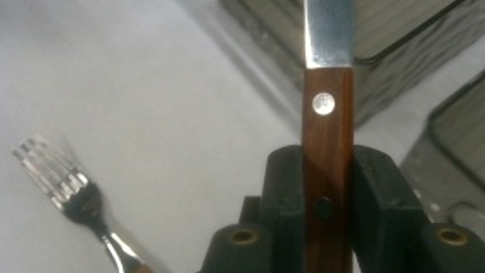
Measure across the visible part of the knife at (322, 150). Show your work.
Real span ≈ 1.1 cm
Opposite edges: (303, 150), (351, 150)
Span in pixels = 351 - 303 = 48 px
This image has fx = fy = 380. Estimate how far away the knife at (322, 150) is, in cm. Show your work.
Depth = focal length × real span / span in pixels = 380 × 1.1 / 48 = 8.7 cm
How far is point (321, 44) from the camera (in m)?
0.084
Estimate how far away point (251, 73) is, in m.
0.258
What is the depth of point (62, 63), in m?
0.263
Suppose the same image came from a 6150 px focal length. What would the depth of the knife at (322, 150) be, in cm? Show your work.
Depth = focal length × real span / span in pixels = 6150 × 1.1 / 48 = 140.9 cm
